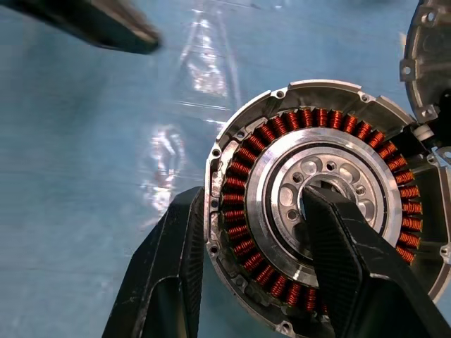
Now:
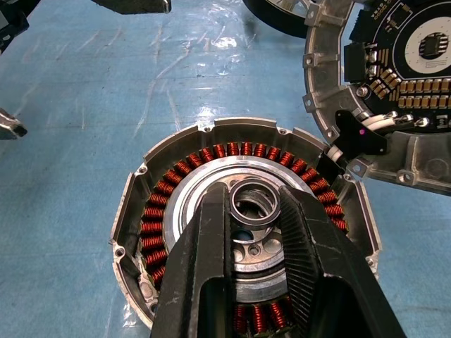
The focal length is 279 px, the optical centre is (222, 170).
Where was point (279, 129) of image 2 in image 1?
[361, 94]
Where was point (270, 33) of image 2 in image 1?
out of view
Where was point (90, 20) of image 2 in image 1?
out of view
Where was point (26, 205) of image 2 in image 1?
[71, 115]
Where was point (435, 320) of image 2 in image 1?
hidden
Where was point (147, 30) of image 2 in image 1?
out of view
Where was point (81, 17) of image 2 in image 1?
out of view
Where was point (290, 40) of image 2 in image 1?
out of view
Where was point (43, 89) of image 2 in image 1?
out of view
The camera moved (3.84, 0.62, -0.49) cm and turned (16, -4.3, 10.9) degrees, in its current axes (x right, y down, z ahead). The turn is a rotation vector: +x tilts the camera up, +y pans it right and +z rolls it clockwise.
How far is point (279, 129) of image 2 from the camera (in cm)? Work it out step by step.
Match in image 1: (361, 94)
Lens distortion: small
Without the rotation = (361, 94) rotated by (-16, 4.3, -10.9) degrees = (371, 146)
Disparity in x = 371 - 279 = 92 px
Pixels from centre = 371 - 222 = 149 px
Depth = (focal length * move right - pixels from centre * move ahead) / disparity = (279 * 3.84 - 149 * (-0.49)) / 92 = (1071.36 - (-73.01)) / 92 = 1144.37 / 92 = 12.4 cm
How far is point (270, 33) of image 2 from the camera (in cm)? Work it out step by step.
Match in image 1: out of view, so can't triangulate
Depth ~ 24.4 cm
